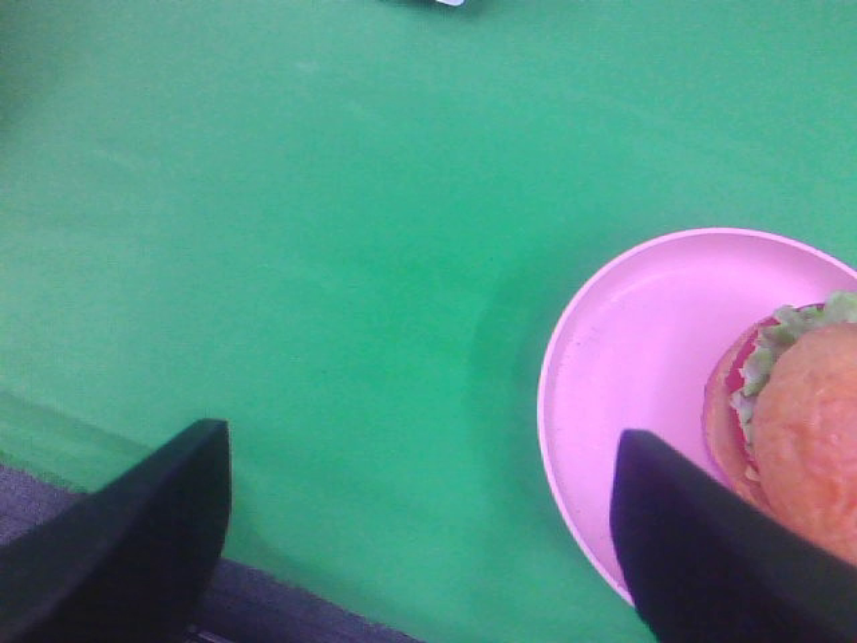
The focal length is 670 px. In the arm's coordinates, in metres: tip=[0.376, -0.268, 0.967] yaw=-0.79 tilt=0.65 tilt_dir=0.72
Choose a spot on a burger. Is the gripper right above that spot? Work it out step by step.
Burger: at (804, 429)
Going straight down, the gripper lands at: (397, 483)
Offset right in the image ≈ 0.153 m
Offset up in the image ≈ 0.019 m
Image right, in the arm's axes = (cos(yaw), sin(yaw)) = (cos(-0.79), sin(-0.79)) = (0.704, -0.710)
Image up, in the arm's axes = (-sin(yaw), cos(yaw)) = (0.710, 0.704)
Move = offset right · image right + offset up · image up = 0.153 · (0.704, -0.710) + 0.019 · (0.710, 0.704) = (0.121, -0.095) m
Target = tip + move = (0.376, -0.268) + (0.121, -0.095) = (0.497, -0.363) m
Distance to move = √(0.121² + (-0.095)²) = 0.154 m
Lined up (within 0.02 m)? 0.154 ≥ 0.02, so no
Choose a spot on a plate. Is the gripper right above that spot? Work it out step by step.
Plate: at (616, 363)
Going straight down, the gripper lands at: (397, 483)
Offset right in the image ≈ 0.114 m
Offset up in the image ≈ 0.060 m
Image right, in the arm's axes = (cos(yaw), sin(yaw)) = (cos(-0.79), sin(-0.79)) = (0.704, -0.710)
Image up, in the arm's axes = (-sin(yaw), cos(yaw)) = (0.710, 0.704)
Move = offset right · image right + offset up · image up = 0.114 · (0.704, -0.710) + 0.060 · (0.710, 0.704) = (0.123, -0.039) m
Target = tip + move = (0.376, -0.268) + (0.123, -0.039) = (0.499, -0.307) m
Distance to move = √(0.123² + (-0.039)²) = 0.129 m
Lined up (within 0.02 m)? 0.129 ≥ 0.02, so no
